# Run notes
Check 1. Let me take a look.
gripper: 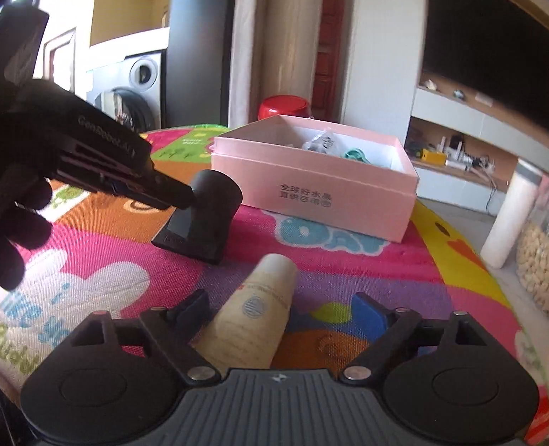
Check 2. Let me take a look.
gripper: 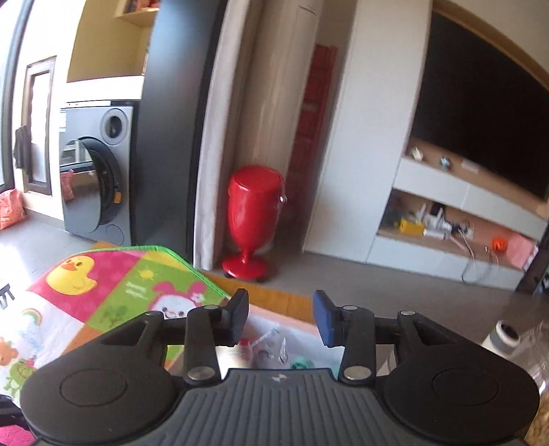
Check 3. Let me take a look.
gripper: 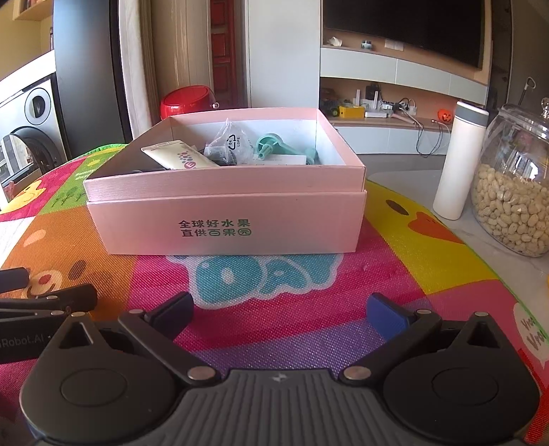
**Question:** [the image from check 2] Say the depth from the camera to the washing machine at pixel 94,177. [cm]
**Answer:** The camera is 109.5 centimetres from the washing machine at pixel 94,177.

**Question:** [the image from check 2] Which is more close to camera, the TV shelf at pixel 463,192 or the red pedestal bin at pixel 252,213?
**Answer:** Closer: the red pedestal bin

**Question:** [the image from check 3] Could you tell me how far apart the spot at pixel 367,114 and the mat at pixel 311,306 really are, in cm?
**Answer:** 204.2 centimetres or so.

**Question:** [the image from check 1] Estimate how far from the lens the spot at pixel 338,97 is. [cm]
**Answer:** I'd say 163.4 centimetres.

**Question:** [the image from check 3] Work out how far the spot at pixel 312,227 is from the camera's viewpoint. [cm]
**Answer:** Roughly 17.7 centimetres.

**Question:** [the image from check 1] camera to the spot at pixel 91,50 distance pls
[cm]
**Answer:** That's 110.0 centimetres.

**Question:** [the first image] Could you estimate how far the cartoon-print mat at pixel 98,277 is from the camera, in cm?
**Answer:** Maybe 16.7 centimetres.

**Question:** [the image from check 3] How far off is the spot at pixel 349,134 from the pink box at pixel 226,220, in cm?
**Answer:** 179.2 centimetres or so.

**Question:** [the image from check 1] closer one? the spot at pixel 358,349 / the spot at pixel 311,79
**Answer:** The spot at pixel 358,349 is nearer the lens.

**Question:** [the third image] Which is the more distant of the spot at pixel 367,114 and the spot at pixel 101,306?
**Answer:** The spot at pixel 367,114, it's more distant.

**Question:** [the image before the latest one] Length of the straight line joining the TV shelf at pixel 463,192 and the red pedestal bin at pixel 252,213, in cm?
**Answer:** Somewhere around 145.9 centimetres.

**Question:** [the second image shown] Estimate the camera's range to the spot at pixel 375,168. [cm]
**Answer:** Roughly 151.4 centimetres.

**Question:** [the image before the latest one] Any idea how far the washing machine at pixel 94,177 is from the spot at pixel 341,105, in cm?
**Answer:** Just about 140.7 centimetres.

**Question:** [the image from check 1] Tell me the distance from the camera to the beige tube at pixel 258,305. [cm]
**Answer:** It's about 11.9 centimetres away.

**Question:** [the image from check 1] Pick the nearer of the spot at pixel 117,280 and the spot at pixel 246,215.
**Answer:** The spot at pixel 117,280 is closer.

